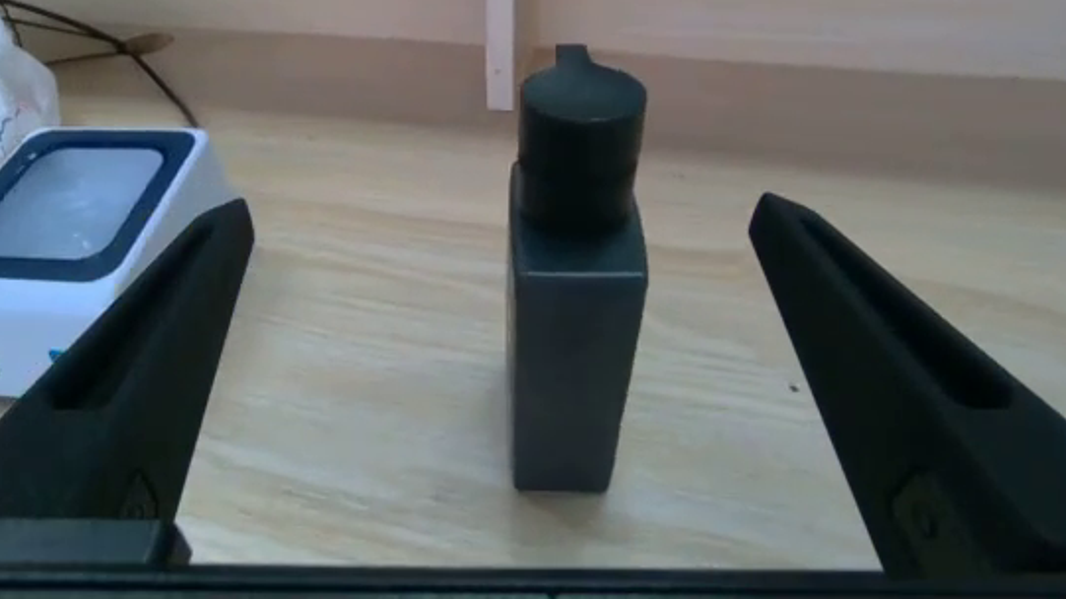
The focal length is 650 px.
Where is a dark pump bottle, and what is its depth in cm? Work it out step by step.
Location: (576, 237)
Endpoints: (510, 267), (647, 270)
Size in the image = √((647 − 510)² + (270 − 267)²) = 137 px
True size ≈ 3.4 cm
Depth = focal length × true size ÷ size in the image = 650 × 3.4 ÷ 137 = 16.1 cm
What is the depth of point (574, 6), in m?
0.451
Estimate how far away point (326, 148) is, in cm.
39.7
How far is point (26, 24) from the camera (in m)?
0.595
